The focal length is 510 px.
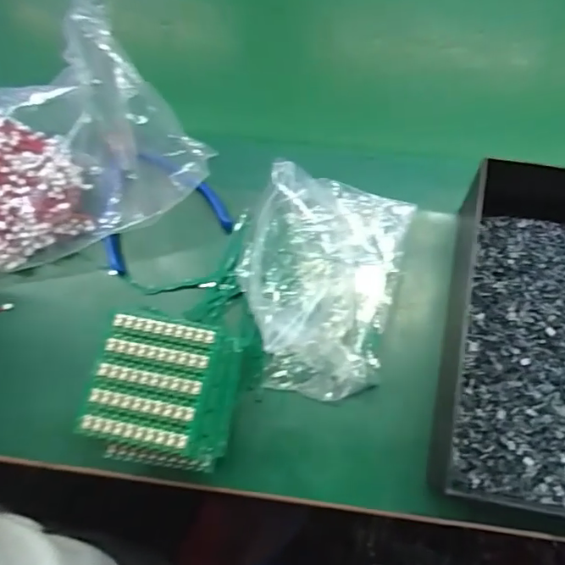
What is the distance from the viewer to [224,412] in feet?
1.275

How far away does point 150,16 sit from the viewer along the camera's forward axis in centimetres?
76.7

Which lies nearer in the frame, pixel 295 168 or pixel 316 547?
pixel 295 168

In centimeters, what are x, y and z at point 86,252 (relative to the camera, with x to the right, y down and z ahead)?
(-16.5, -2.5, 46.6)

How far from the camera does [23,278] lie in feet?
1.544

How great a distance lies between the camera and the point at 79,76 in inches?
15.65

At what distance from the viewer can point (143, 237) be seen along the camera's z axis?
46.7cm

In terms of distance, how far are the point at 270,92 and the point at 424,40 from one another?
0.240 m

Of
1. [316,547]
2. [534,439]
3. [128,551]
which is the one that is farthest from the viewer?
[316,547]

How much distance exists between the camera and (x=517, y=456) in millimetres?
343

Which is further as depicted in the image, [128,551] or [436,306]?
[128,551]

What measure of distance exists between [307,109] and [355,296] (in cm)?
47.1

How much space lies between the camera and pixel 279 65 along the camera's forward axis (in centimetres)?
76.6

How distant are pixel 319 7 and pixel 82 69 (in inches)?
16.45

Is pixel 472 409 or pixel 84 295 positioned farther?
pixel 84 295

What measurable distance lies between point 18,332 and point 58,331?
34 mm

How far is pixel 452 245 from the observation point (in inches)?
16.96

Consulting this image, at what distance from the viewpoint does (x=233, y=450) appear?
40.3 centimetres

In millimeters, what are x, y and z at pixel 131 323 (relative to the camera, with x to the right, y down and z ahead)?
(-105, 29, 380)

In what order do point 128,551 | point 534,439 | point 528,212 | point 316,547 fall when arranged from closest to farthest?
1. point 534,439
2. point 528,212
3. point 128,551
4. point 316,547

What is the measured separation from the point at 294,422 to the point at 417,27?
0.539m

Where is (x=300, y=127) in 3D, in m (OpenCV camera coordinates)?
(0.031, -0.238, 0.801)

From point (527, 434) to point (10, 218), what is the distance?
436 mm
